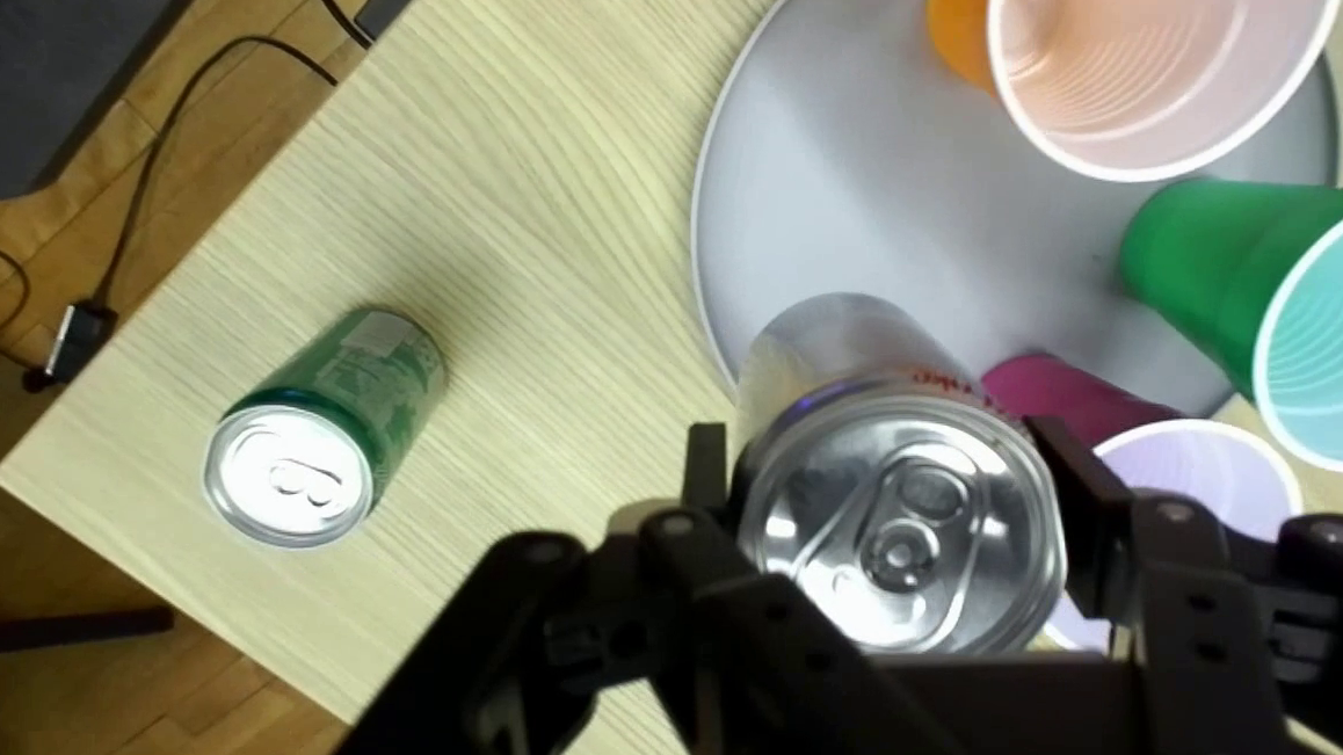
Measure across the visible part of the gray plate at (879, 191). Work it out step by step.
Real span ≈ 18.9 cm
Edge pixels: (698, 165), (1146, 197)
Span in pixels = sqrt((1146 - 698)^2 + (197 - 165)^2) = 449 px
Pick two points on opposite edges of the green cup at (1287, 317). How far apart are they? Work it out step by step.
Real span ≈ 8.9 cm
Edge pixels: (1287, 186), (1287, 448)
Span in pixels = 448 - 186 = 262 px
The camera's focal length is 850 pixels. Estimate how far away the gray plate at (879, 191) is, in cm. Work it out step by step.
Distance from the camera = focal length * real span / span in pixels = 850 * 18.9 / 449 = 35.8 cm
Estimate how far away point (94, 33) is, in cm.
30.8
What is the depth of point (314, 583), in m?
0.421
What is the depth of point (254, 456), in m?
0.277
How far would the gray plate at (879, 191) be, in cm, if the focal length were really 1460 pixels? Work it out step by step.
Distance from the camera = focal length * real span / span in pixels = 1460 * 18.9 / 449 = 61.5 cm
